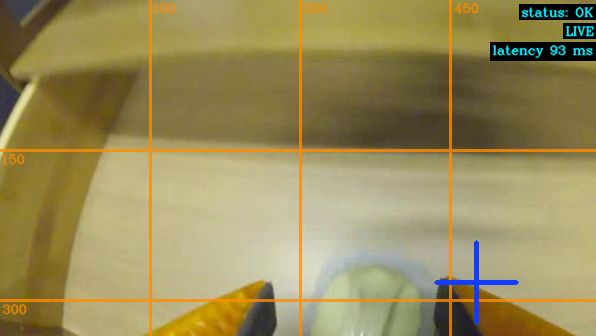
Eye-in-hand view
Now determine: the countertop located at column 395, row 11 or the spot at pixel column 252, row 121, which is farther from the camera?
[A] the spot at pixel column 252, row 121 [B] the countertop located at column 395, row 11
A
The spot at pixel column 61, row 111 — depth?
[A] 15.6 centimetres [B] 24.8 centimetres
B
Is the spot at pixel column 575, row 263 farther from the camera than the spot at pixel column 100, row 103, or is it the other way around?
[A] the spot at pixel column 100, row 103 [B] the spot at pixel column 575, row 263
A
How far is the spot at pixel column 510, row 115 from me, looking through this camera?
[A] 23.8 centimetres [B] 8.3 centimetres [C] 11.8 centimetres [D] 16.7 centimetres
A
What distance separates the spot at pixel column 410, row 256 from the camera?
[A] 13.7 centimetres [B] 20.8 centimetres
B
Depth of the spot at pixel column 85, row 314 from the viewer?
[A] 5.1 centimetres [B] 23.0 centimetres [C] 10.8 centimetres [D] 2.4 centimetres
B
